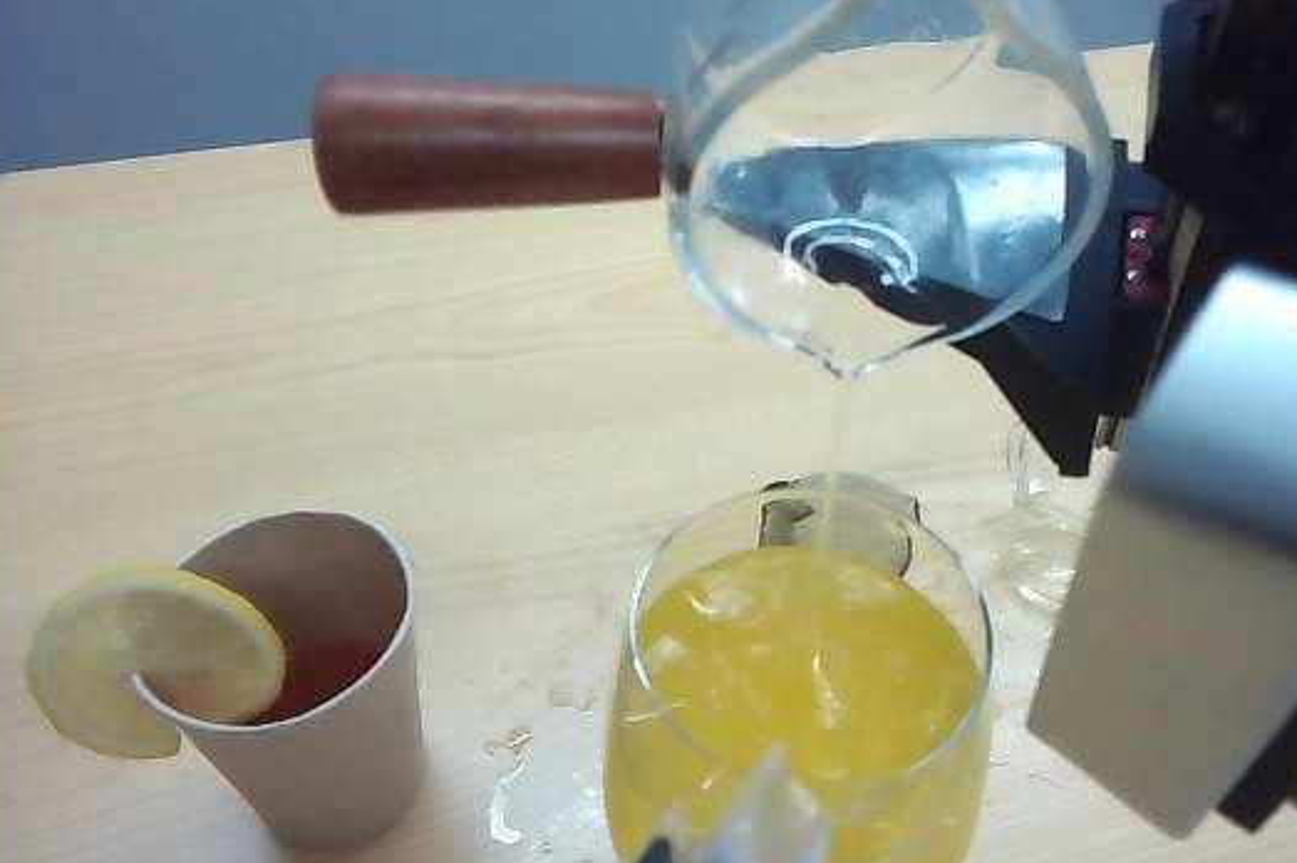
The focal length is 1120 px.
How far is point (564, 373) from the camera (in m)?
0.534
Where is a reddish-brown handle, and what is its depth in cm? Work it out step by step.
Location: (487, 137)
Endpoints: (313, 142), (658, 142)
Apparent size = 658 - 313 = 345 px
True size: about 4.5 cm
Depth = focal length * true size / apparent size = 1120 * 4.5 / 345 = 14.6 cm
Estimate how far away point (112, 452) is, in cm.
47.9
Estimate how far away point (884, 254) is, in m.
0.165
